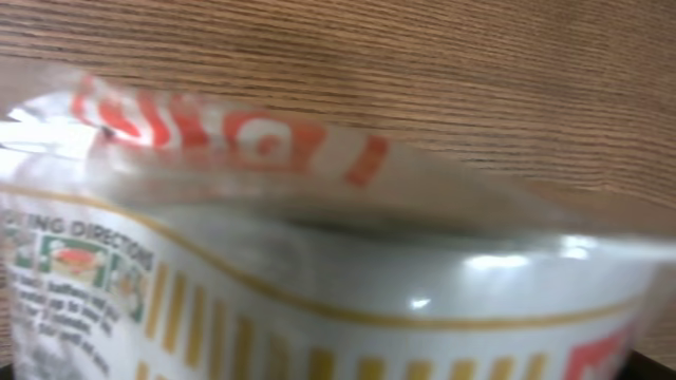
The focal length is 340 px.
How far is point (22, 178) from me, looking through this camera (cm)? Answer in a sentence.
Measured from the camera, point (22, 178) is 8.9 cm away.
Depth of point (128, 87) from the viewer (cm)? Answer in a sentence.
The camera is separated from point (128, 87) by 9.7 cm.
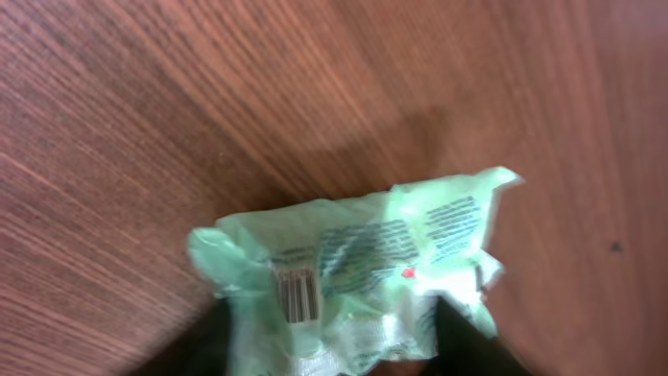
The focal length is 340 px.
How far is point (222, 284) from me, looking through this camera (cm)? Answer in a sentence.
Measured from the camera, point (222, 284) is 11.2 cm away.
Depth of point (617, 168) from the viewer (cm)? Answer in a sentence.
The camera is separated from point (617, 168) by 20.9 cm.
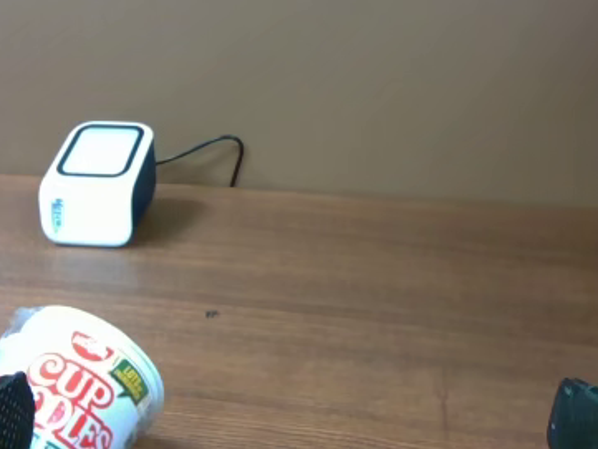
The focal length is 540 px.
How far is point (333, 317) from me, looking through this camera (cm)? Answer in a sentence.
Measured from the camera, point (333, 317) is 42.4 cm away.
Depth of point (559, 337) from the viewer (cm)? Answer in a sentence.
The camera is separated from point (559, 337) by 41.1 cm.
